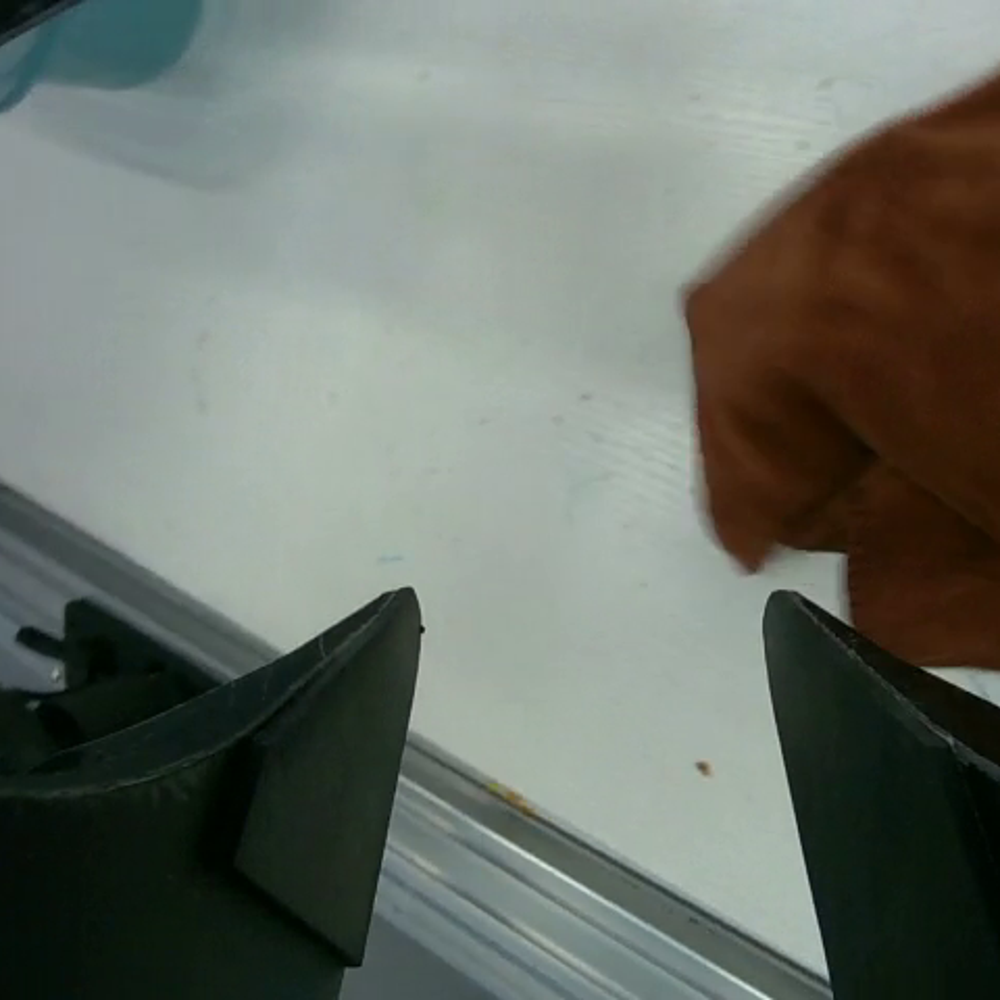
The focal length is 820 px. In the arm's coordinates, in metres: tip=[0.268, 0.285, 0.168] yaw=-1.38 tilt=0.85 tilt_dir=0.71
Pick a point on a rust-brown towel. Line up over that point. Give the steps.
Rust-brown towel: pixel (971, 355)
Spot straight below the gripper: (791, 512)
Error right in the picture ≈ 0.049 m
Error up in the picture ≈ 0.049 m
Picture right, in the arm's axes = (cos(yaw), sin(yaw)) = (cos(-1.38), sin(-1.38)) = (0.190, -0.982)
Picture up, in the arm's axes = (-sin(yaw), cos(yaw)) = (0.982, 0.190)
Move = error right × picture right + error up × picture up = 0.049 × (0.190, -0.982) + 0.049 × (0.982, 0.190) = (0.057, -0.039) m
Target = tip + move = (0.268, 0.285) + (0.057, -0.039) = (0.325, 0.246) m
Distance to move = √(0.057² + (-0.039)²) = 0.069 m
Already lined up (within 0.02 m)? 0.069 ≥ 0.02, so no
